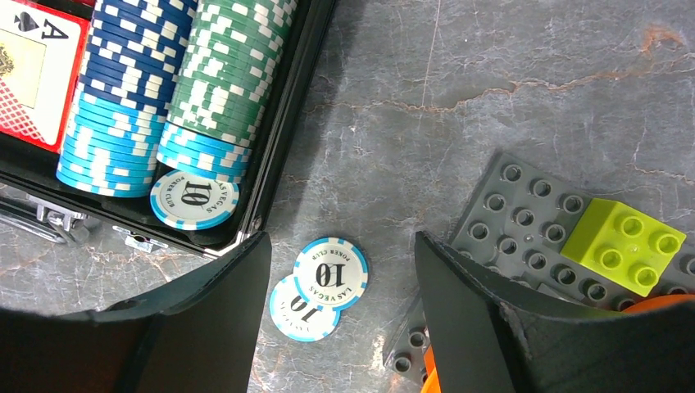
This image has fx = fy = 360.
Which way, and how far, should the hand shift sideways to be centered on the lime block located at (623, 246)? My estimate is 12 cm right.
